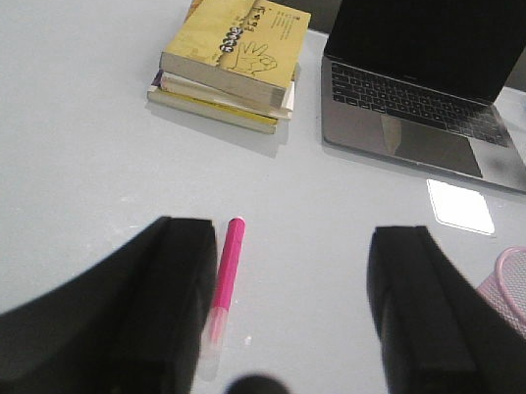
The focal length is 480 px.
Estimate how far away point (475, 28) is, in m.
0.736
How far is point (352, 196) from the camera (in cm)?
54.5
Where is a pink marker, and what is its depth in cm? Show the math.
Pixel: (212, 339)
Edges: (204, 377), (236, 218)
Apparent span = √((236 - 204)² + (377 - 218)²) = 162 px
True span ≈ 13.7 cm
Distance = focal length × true span / apparent span = 480 × 13.7 / 162 = 40.6 cm
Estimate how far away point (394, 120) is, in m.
0.674
